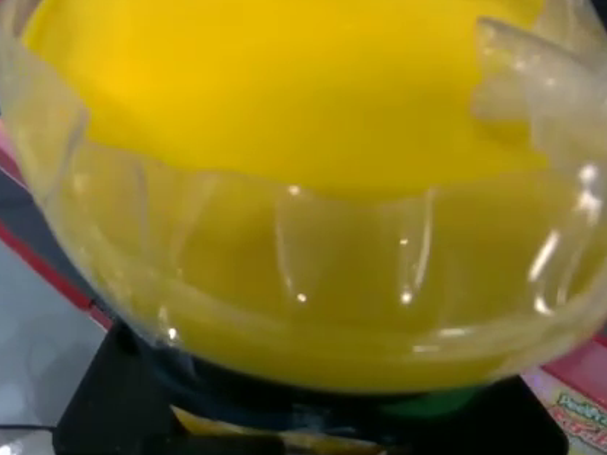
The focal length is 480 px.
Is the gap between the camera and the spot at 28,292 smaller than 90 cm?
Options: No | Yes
No
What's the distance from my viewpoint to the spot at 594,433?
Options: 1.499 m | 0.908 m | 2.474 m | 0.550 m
0.550 m
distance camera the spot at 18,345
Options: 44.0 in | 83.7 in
44.0 in
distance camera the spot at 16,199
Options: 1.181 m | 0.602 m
1.181 m
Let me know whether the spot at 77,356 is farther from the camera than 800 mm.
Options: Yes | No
Yes
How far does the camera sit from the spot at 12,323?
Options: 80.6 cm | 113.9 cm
113.9 cm
